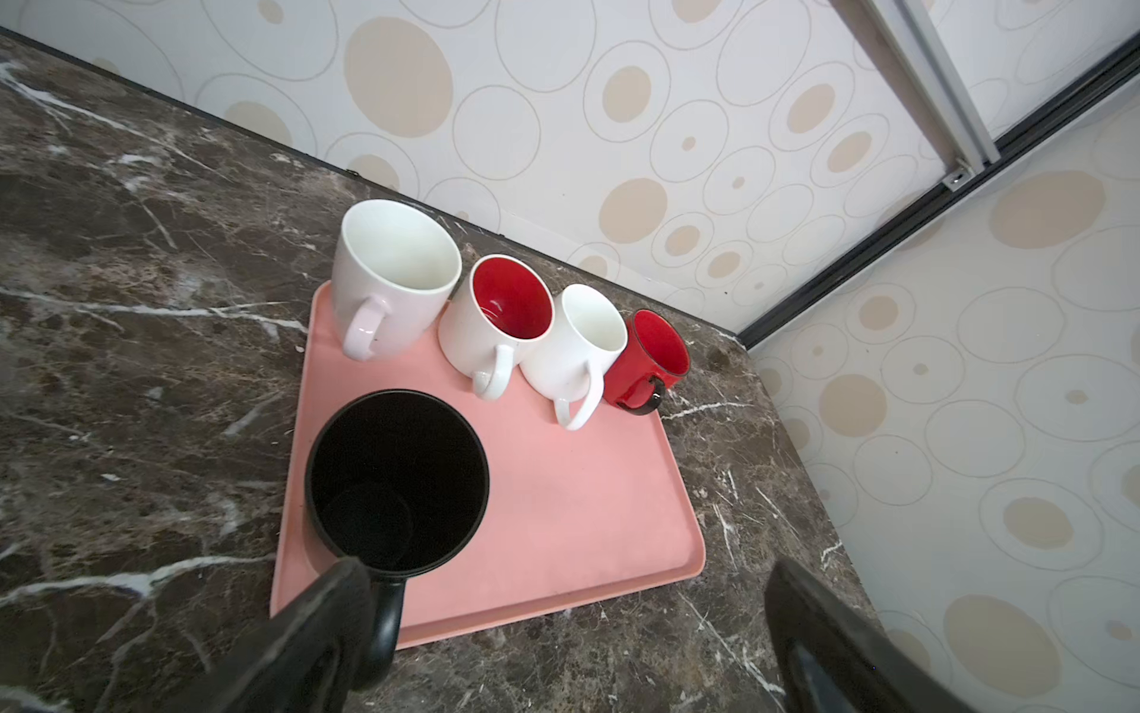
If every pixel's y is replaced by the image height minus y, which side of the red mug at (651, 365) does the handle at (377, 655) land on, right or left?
Left
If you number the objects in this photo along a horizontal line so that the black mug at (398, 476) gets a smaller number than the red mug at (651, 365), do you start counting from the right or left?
Left
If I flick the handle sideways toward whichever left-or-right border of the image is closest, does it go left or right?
Left
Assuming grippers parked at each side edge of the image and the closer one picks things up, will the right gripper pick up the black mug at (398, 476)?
No
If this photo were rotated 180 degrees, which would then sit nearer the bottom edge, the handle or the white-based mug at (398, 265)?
The white-based mug
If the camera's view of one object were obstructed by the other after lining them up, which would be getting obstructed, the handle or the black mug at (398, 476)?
The black mug
